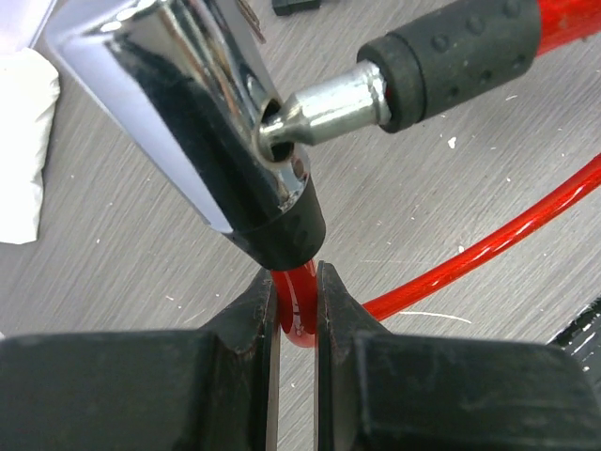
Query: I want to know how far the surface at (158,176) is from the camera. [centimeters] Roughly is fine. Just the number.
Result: 45
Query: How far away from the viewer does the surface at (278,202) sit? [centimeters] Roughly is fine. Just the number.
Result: 8
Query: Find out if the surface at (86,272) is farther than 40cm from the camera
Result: yep
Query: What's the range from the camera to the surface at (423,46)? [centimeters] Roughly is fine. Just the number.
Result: 7
